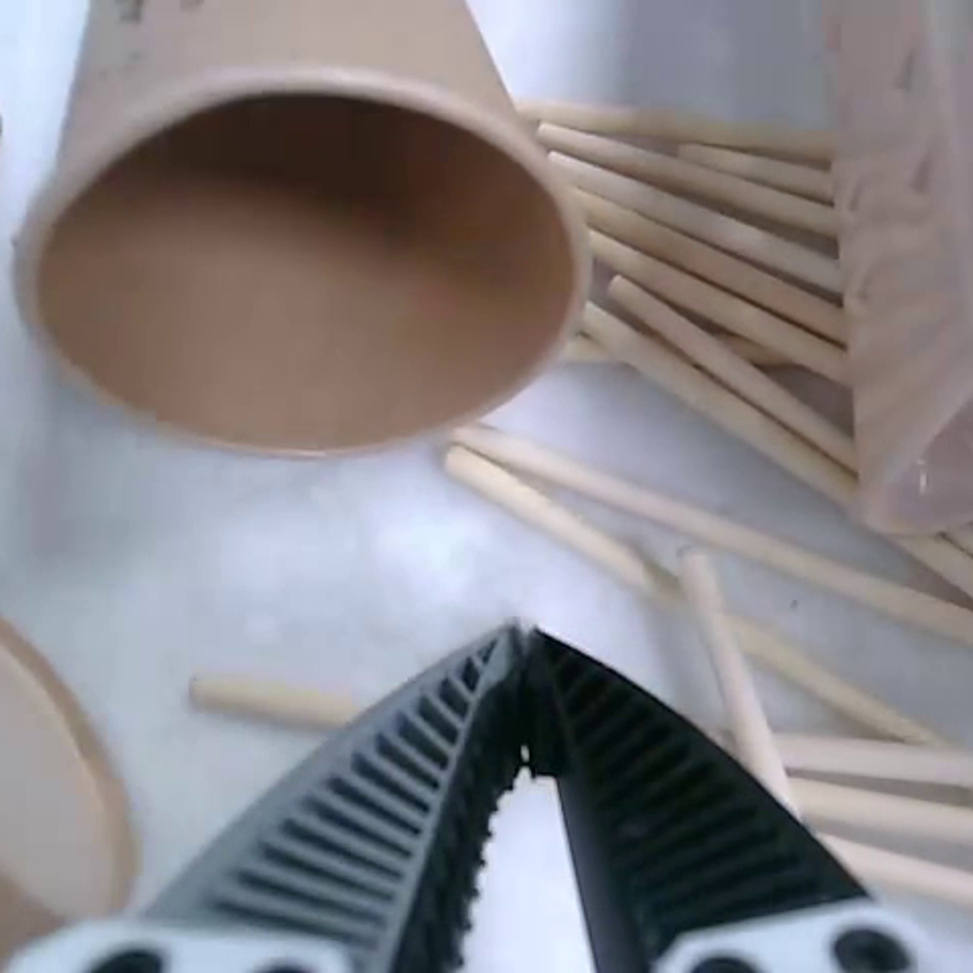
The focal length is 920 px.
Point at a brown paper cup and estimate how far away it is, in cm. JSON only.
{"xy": [305, 238], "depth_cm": 15.3}
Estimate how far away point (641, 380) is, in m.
0.154
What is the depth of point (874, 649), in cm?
14.4
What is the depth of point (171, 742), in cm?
14.4
